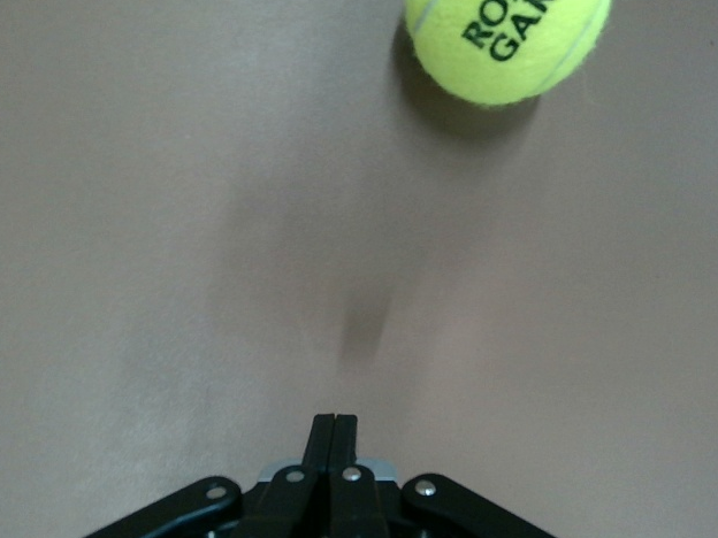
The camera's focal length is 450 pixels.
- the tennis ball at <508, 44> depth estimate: 135 millimetres.
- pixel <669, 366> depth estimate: 229 millimetres.
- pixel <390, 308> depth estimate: 201 millimetres.
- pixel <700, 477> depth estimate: 242 millimetres.
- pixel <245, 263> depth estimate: 189 millimetres.
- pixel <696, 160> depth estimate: 215 millimetres.
